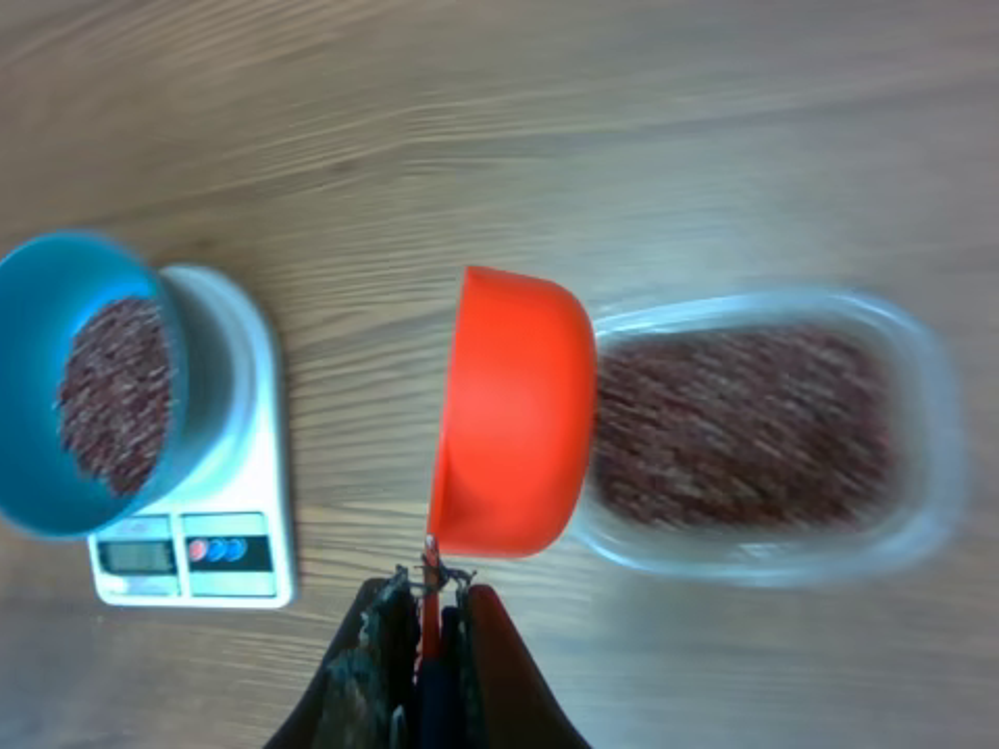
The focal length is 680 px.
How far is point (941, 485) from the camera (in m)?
0.318
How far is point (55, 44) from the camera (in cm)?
51.6
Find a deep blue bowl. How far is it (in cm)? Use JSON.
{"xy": [69, 271], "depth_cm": 40.4}
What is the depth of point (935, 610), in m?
0.317
